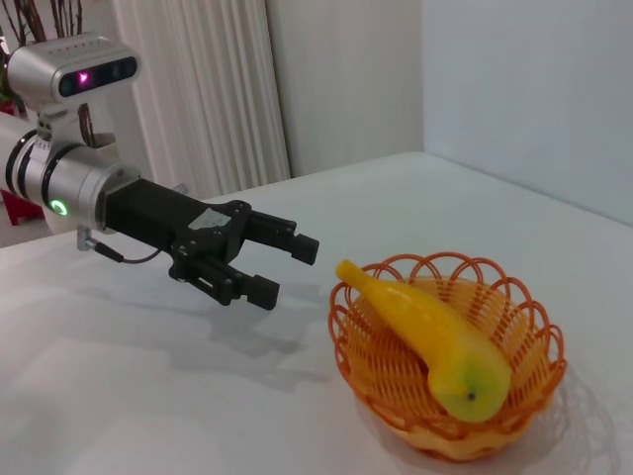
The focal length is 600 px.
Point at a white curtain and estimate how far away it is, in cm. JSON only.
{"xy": [199, 90], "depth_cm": 143.1}
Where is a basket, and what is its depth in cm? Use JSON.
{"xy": [533, 336], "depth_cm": 35.3}
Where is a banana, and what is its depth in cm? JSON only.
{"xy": [435, 332], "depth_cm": 34.3}
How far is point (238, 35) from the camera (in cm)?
143.2
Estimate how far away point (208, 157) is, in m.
1.503
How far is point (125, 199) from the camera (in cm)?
45.0
